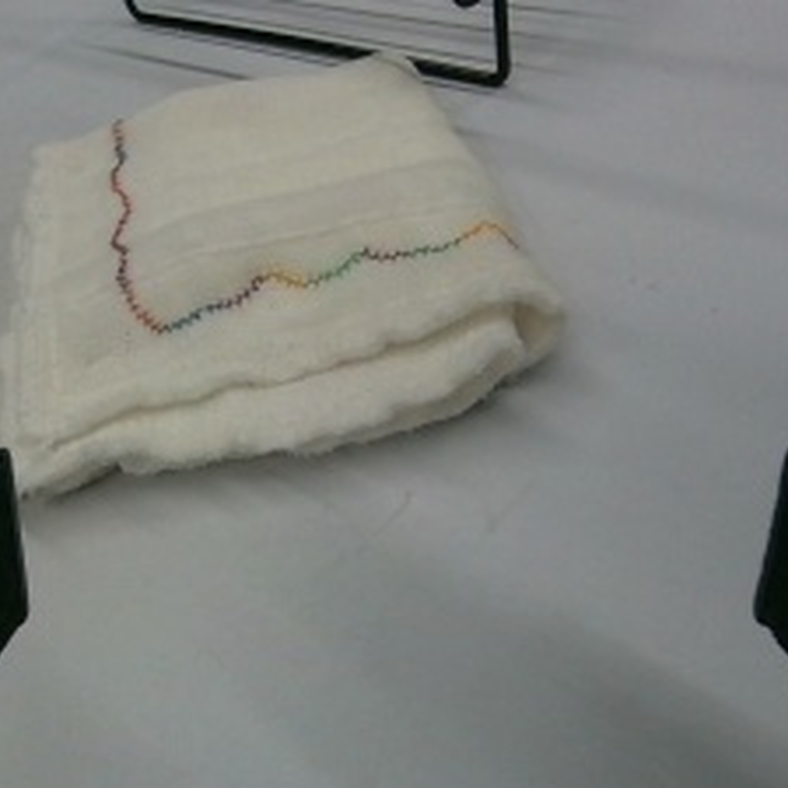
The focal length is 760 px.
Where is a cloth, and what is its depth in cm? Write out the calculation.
Location: (285, 288)
Endpoints: (14, 313), (511, 226)
Apparent span = sqrt((511 - 14)^2 + (313 - 226)^2) = 505 px
Real span ≈ 13.1 cm
Distance from the camera = focal length * real span / apparent span = 760 * 13.1 / 505 = 19.7 cm
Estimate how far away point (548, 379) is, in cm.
17.2
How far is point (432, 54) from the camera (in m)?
0.273
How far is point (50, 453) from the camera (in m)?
0.173
